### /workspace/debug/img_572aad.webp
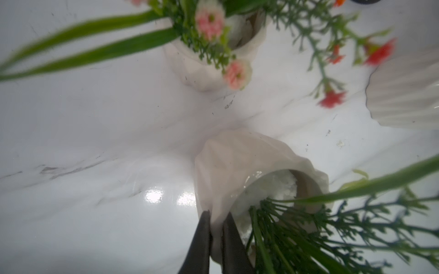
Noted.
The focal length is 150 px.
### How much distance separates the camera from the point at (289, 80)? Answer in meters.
Approximately 0.194 meters.

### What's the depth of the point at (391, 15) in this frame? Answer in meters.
Approximately 0.211 meters.

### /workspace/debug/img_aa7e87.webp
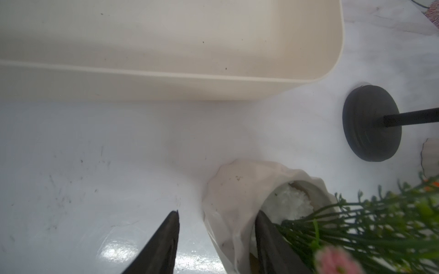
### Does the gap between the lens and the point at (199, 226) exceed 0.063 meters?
Yes.

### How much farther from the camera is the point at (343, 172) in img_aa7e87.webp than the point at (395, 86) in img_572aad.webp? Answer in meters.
0.038 meters.

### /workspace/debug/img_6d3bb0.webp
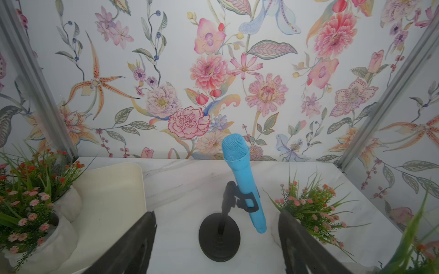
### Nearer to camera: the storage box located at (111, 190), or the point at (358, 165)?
The storage box located at (111, 190).

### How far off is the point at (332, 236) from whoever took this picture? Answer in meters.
Approximately 0.307 meters.

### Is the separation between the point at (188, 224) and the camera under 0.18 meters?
No.

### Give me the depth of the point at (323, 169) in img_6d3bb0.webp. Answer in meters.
Approximately 0.695 meters.

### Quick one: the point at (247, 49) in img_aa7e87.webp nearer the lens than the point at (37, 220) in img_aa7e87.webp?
No.

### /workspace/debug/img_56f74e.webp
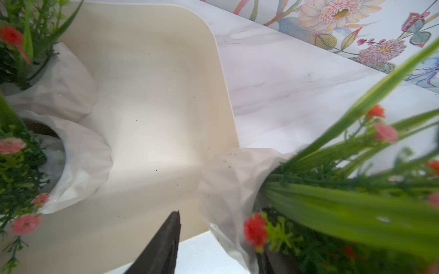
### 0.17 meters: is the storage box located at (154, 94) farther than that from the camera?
Yes.

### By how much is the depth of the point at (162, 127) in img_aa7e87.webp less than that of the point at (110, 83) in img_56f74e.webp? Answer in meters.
0.071 meters.

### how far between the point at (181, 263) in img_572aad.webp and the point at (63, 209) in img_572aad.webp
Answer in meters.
Approximately 0.143 meters.

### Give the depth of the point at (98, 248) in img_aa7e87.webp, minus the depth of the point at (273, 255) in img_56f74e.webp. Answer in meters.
0.066 meters.

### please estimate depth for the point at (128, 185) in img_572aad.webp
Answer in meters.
Approximately 0.173 meters.

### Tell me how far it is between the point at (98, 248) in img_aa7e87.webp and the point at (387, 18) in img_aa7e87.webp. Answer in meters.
Approximately 0.533 meters.

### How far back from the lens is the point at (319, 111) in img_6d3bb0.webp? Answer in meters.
Approximately 0.614 meters.

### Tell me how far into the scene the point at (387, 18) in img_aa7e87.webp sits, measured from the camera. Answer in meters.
Approximately 0.286 meters.

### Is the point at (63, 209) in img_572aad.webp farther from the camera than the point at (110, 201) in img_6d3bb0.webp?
No.

